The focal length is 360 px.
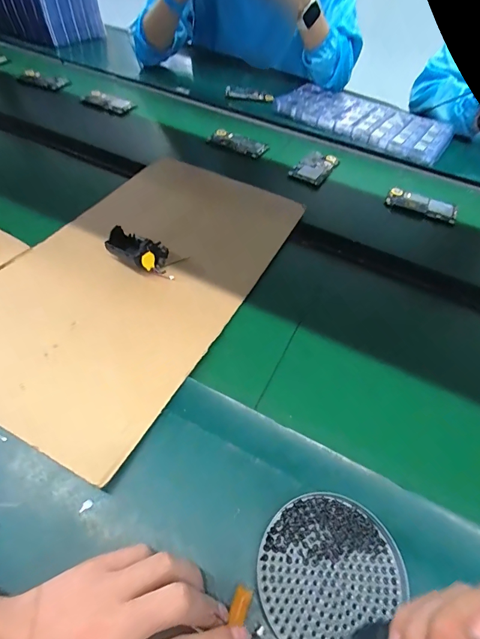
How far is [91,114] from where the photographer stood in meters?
0.89

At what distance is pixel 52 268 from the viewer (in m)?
0.49

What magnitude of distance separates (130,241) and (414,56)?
1918 millimetres

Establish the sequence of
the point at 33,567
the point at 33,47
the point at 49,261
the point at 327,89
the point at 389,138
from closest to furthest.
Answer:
the point at 33,567, the point at 49,261, the point at 389,138, the point at 327,89, the point at 33,47

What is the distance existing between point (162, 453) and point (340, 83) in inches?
38.52

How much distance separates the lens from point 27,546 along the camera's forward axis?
299mm

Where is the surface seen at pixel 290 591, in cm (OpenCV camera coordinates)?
(3.9, 21.1, 27.7)

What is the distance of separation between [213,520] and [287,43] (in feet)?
3.28

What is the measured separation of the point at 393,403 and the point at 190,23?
101.4cm

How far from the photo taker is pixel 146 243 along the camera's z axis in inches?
18.04

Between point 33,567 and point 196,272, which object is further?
point 196,272

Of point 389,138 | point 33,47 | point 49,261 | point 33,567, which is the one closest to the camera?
point 33,567

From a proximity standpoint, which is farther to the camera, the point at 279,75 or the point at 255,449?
the point at 279,75

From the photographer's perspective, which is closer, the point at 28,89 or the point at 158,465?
the point at 158,465

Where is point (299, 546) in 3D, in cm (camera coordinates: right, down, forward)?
(4.9, 18.7, 29.5)

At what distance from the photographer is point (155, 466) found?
1.111 feet

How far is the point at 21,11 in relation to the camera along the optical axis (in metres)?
0.83

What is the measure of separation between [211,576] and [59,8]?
3.857 feet

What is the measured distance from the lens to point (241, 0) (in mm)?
851

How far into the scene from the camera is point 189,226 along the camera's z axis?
0.54 m

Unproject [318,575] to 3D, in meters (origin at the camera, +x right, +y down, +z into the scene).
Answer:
(0.063, 0.204, 0.284)

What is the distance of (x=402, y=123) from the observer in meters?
0.81

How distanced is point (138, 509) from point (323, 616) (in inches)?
6.70
